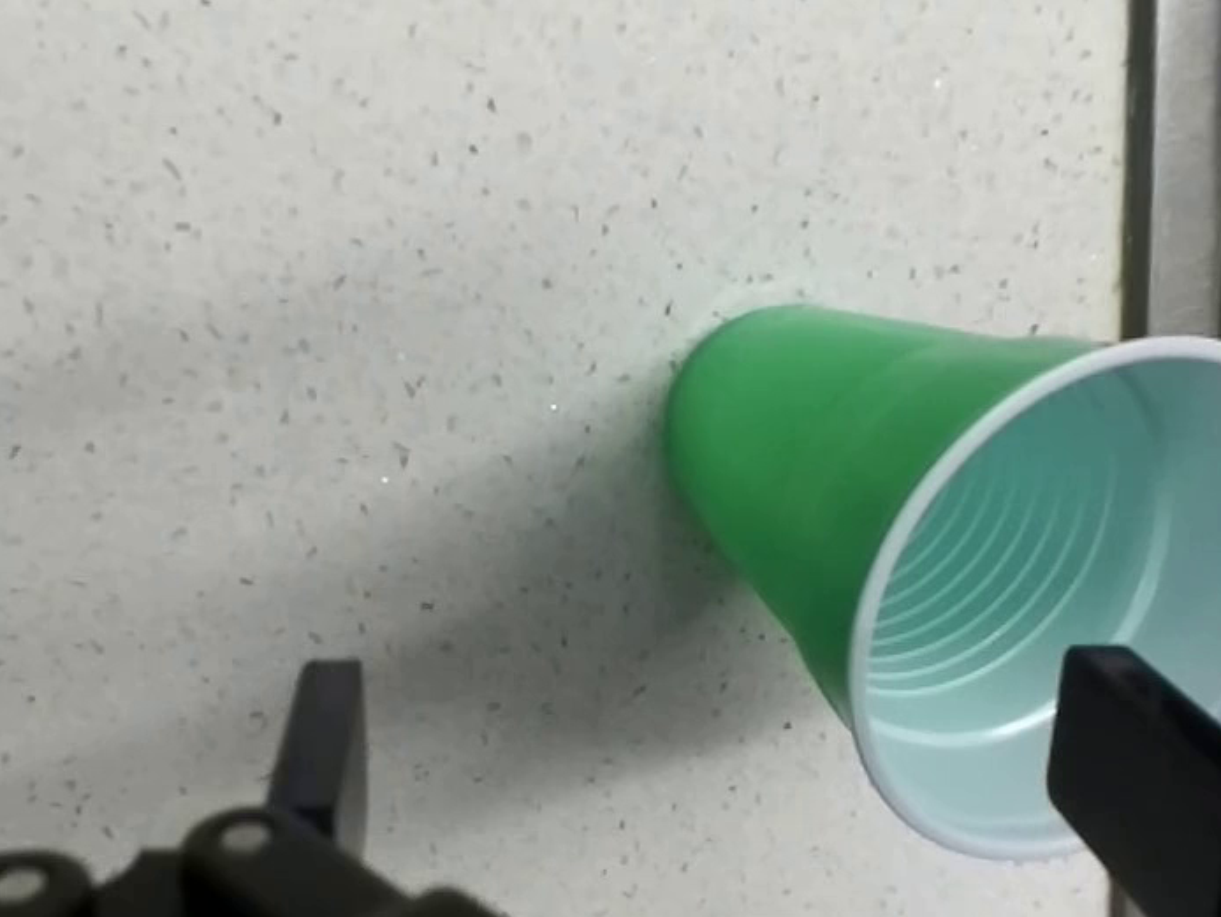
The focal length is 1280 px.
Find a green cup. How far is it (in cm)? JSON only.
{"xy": [986, 500], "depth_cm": 28.0}
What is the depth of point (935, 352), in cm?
22.0
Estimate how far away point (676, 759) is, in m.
0.345
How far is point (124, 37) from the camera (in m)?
0.247
